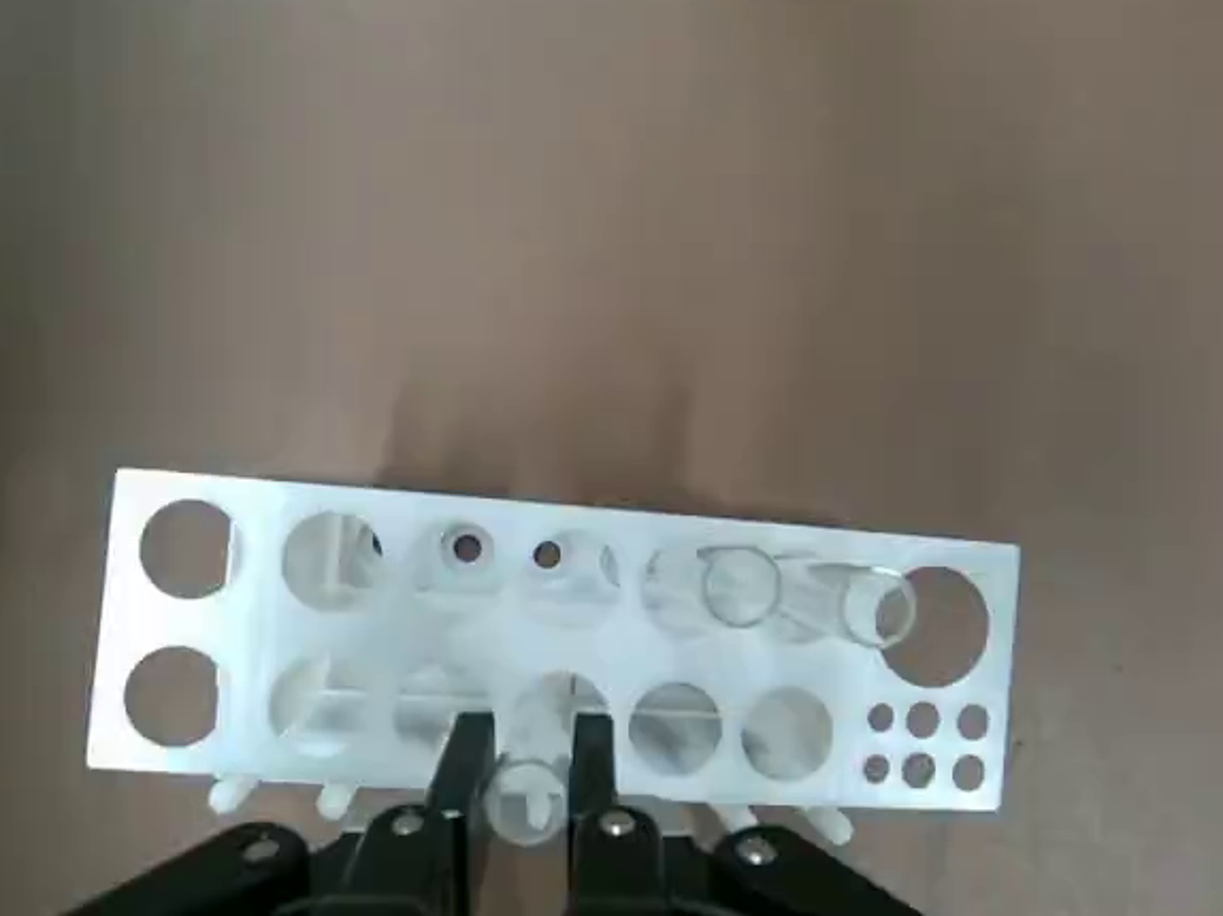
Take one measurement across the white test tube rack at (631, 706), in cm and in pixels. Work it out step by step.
Physical size ≈ 22.1 cm
Opposite edges: (99, 633), (1006, 705)
Apparent size = √((1006 - 99)² + (705 - 633)²) = 910 px
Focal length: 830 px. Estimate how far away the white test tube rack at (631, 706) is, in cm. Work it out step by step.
Distance from the camera = focal length · physical size / apparent size = 830 · 22.1 / 910 = 20.2 cm
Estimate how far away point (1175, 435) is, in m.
0.313
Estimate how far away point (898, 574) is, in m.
0.197
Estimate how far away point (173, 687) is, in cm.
27.5
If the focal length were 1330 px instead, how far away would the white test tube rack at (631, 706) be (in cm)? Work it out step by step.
Distance from the camera = focal length · physical size / apparent size = 1330 · 22.1 / 910 = 32.3 cm
